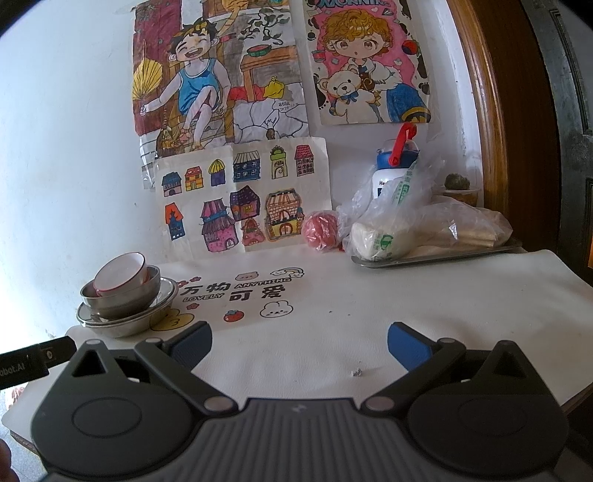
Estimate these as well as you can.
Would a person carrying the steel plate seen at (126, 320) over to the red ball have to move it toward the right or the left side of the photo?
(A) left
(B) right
B
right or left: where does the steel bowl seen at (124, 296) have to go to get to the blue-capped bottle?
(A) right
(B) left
A
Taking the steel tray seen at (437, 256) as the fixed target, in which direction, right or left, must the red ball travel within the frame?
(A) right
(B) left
A
